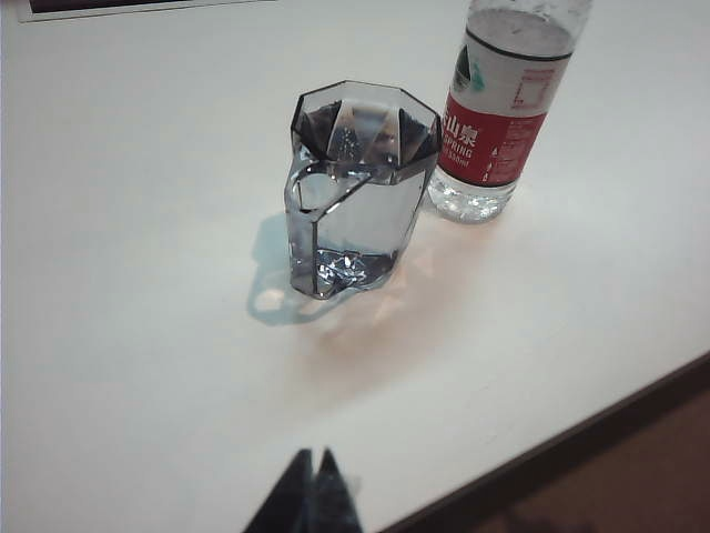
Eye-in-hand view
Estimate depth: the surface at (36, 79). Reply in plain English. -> Around 43.1 centimetres.
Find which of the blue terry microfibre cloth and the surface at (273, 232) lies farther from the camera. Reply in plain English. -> No blue terry microfibre cloth in view, so I can't say.
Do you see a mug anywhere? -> yes
